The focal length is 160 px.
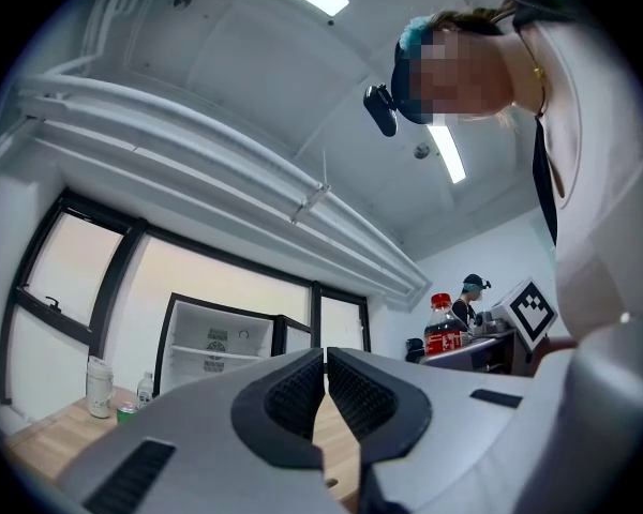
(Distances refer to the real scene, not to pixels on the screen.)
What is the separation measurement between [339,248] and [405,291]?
1805 millimetres

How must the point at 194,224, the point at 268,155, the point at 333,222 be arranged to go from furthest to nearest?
the point at 333,222, the point at 194,224, the point at 268,155

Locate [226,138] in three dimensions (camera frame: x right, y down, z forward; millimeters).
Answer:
(-498, -633, 677)

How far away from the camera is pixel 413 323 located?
93.04 inches

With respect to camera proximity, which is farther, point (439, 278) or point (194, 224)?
point (439, 278)

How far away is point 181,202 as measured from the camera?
87.7 centimetres

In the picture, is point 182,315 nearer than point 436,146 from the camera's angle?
Yes

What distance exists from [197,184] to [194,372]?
1.152 m

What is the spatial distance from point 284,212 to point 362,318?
167.9 centimetres

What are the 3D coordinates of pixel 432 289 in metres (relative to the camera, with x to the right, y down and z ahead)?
(1.855, 0.534, 2.364)

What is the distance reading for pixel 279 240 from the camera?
1.328 m

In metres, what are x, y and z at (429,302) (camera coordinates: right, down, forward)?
(1.778, 0.739, 2.320)

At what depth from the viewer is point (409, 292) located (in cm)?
263.6

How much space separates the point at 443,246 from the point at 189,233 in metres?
3.477

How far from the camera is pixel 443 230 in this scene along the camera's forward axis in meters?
2.572

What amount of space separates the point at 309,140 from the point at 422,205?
2180 mm

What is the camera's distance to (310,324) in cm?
149.9

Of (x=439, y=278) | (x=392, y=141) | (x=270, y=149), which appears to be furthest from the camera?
(x=439, y=278)

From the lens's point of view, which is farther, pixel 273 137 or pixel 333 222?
pixel 273 137

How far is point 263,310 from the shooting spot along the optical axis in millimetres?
1304

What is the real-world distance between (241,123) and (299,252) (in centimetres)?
160.8

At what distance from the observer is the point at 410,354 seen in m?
1.929

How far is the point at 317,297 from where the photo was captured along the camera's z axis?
1.667 m
